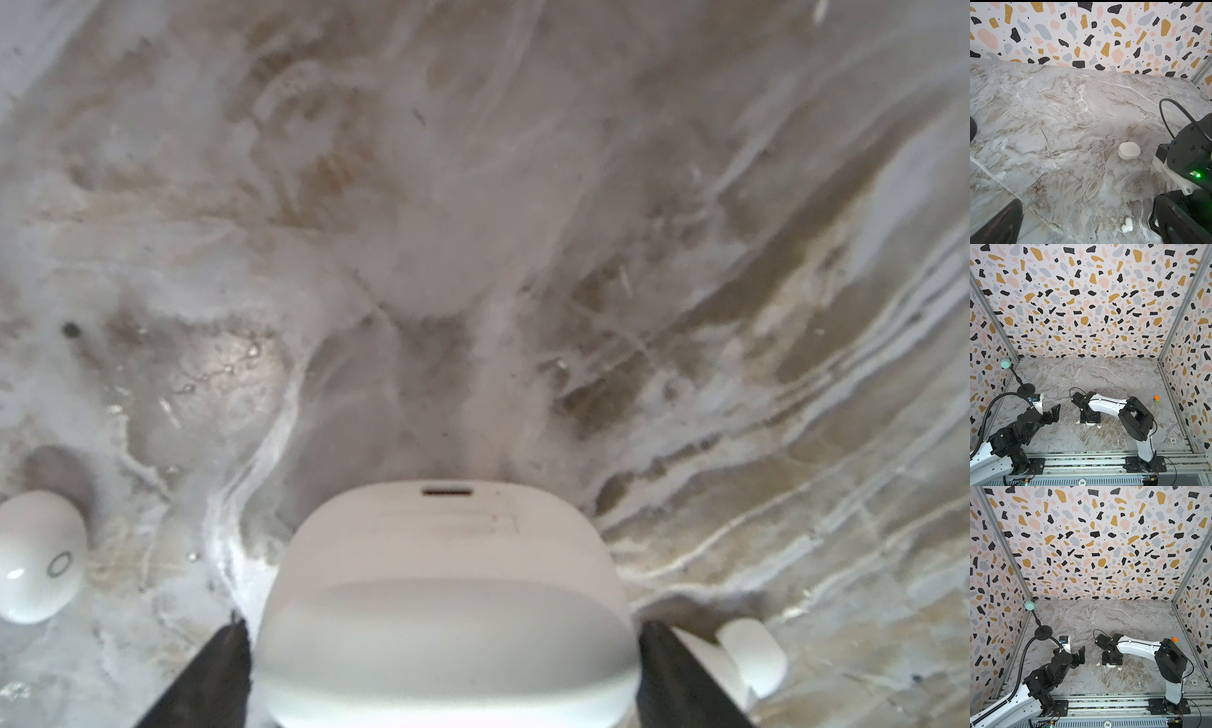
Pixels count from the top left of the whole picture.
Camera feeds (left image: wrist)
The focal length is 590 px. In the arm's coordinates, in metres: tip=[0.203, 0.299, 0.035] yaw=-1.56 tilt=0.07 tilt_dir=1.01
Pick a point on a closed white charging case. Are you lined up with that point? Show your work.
Closed white charging case: at (438, 619)
Spot straight below the gripper: (435, 655)
Error right in the image ≈ 0.000 m
Error up in the image ≈ 0.015 m
Image right, in the arm's axes = (cos(yaw), sin(yaw)) = (cos(-1.56), sin(-1.56)) = (0.011, -1.000)
Image up, in the arm's axes = (-sin(yaw), cos(yaw)) = (1.000, 0.011)
Move = error right × image right + error up × image up = 0.000 × (0.011, -1.000) + 0.015 × (1.000, 0.011) = (0.015, 0.000) m
Target = tip + move = (0.203, 0.299) + (0.015, 0.000) = (0.218, 0.299) m
Distance to move = √(0.015² + 0.000²) = 0.015 m
Lined up (within 0.02 m)? 0.015 < 0.02, so yes
